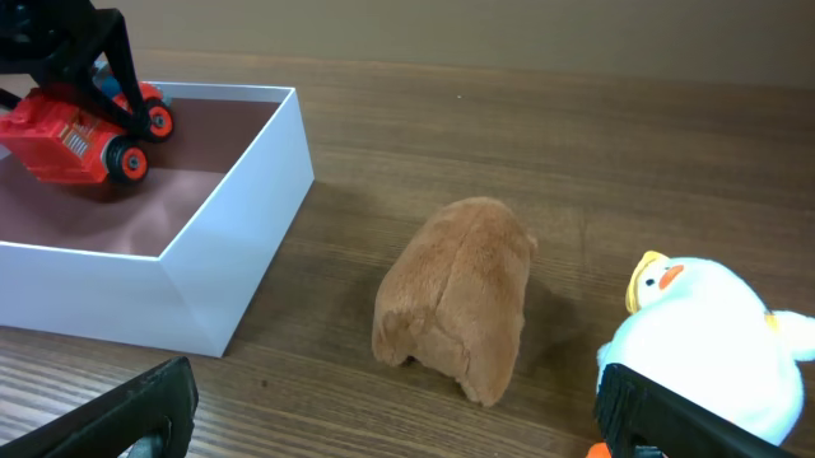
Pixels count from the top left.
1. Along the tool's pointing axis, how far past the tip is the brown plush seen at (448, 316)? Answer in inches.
~3.5 in
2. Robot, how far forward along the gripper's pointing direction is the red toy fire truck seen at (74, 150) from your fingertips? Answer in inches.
~7.1 in
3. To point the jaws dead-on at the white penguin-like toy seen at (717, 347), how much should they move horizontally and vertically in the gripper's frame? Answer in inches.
5.1 in to the right, then 1.8 in down
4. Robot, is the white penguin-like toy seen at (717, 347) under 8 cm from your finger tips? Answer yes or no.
no
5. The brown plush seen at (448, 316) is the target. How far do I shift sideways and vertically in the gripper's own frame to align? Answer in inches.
0.8 in to the right, then 1.9 in down
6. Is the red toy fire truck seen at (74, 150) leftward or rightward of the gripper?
left
